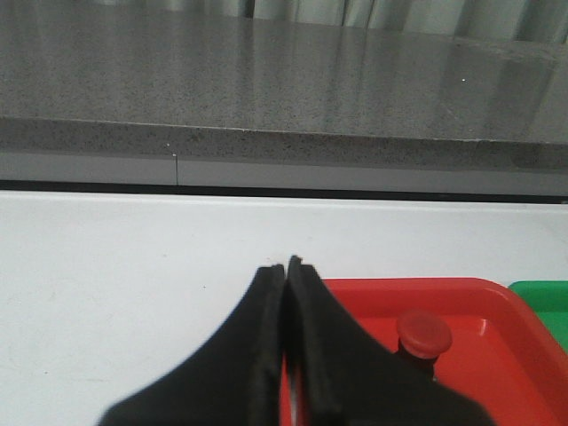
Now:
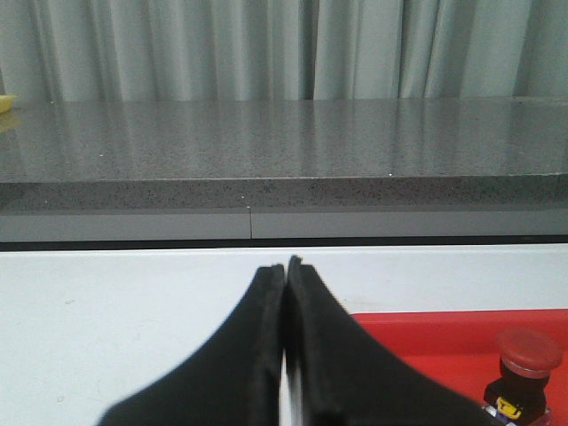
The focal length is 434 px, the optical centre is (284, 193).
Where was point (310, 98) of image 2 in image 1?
[250, 16]
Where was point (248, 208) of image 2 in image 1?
[174, 155]
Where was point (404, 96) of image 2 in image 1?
[348, 23]
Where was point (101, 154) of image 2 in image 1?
[5, 78]
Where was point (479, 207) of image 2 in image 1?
[403, 166]
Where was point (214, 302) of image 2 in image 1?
[135, 257]
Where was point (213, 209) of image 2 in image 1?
[136, 155]
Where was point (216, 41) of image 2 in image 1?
out of view
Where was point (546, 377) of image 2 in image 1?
[435, 357]
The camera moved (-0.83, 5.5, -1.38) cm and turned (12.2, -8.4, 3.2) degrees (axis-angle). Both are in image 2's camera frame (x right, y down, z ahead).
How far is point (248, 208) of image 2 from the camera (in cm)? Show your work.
Match in image 1: (174, 155)
Lens distortion: small
Corrected for the turn = (174, 155) rotated by (-12.2, 8.4, -3.2) degrees = (240, 252)
Shift in y = 252 − 208 = 44 px
Pixels from centre = 252 − 193 = 59 px
Depth = (focal length × move down − pixels from centre × move ahead) / shift = (434 × 5.5 − 59 × (-1.38)) / 44 = (2387 − (-81.42)) / 44 = 2468.42 / 44 = 56.1 cm
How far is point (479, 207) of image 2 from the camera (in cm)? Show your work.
Match in image 1: (403, 166)
Lens distortion: small
Corrected for the turn = (403, 166) rotated by (-12.2, 8.4, -3.2) degrees = (477, 251)
Shift in y = 251 − 207 = 44 px
Pixels from centre = 251 − 193 = 58 px
Depth = (focal length × move down − pixels from centre × move ahead) / shift = (434 × 5.5 − 58 × (-1.38)) / 44 = (2387 − (-80.04)) / 44 = 2467.04 / 44 = 56.1 cm
